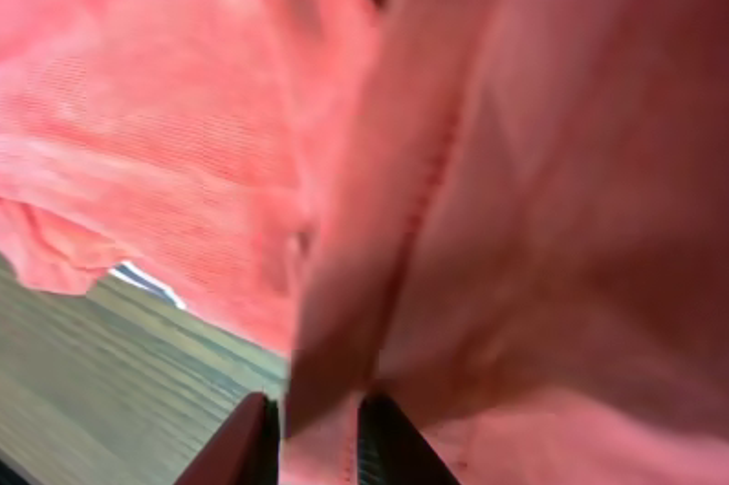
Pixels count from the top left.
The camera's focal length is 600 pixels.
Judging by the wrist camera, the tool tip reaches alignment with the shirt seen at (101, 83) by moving up.
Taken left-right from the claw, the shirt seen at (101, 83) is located 4.0cm to the left.
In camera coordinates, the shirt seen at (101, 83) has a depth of 11.0cm.
